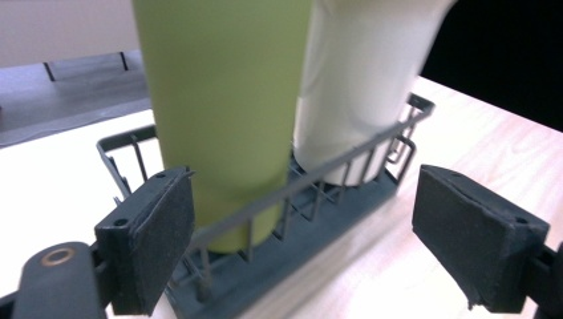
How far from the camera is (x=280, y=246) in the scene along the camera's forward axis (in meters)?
0.219

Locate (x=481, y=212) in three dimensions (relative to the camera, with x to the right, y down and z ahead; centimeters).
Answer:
(4.8, 1.2, 6.8)

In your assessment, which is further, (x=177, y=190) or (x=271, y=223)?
(x=271, y=223)

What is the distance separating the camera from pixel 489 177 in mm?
336

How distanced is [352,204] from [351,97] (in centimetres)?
11.2

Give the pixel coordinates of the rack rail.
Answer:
[318, 180]

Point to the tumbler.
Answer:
[363, 80]

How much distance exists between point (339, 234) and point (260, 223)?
0.326 ft

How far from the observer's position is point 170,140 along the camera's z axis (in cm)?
12.8

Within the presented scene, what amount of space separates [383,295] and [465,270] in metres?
0.160

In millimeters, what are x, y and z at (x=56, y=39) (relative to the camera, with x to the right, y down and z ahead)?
(-1020, -546, 1294)

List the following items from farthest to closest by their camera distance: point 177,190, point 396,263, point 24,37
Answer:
1. point 24,37
2. point 396,263
3. point 177,190

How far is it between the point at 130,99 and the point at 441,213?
6.449 ft

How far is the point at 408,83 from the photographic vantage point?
0.612 feet

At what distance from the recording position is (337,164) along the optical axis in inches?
6.84

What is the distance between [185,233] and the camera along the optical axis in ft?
0.301

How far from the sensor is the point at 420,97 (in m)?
0.240

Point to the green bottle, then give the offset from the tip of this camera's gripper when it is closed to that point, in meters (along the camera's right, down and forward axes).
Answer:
(223, 100), offset (-0.032, -0.030, -0.004)

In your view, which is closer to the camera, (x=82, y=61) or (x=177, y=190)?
(x=177, y=190)

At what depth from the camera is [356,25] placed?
158 millimetres
